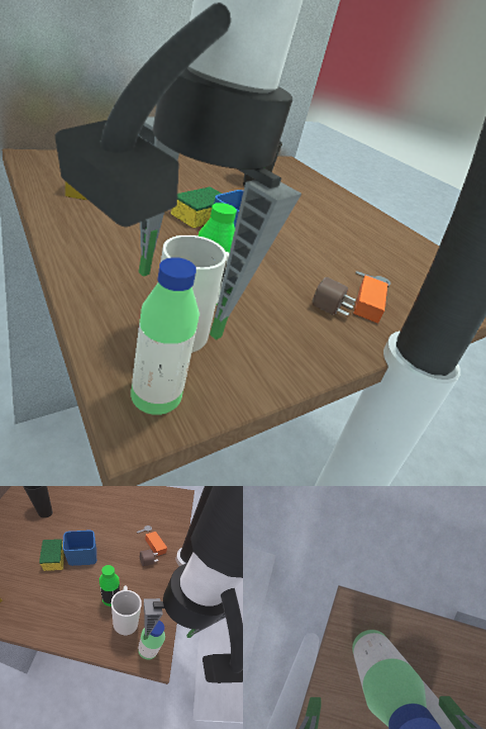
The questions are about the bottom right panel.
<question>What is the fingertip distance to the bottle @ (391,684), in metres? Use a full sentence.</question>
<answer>The gap between the jaw tips and the bottle @ (391,684) is about 0.020 metres.</answer>
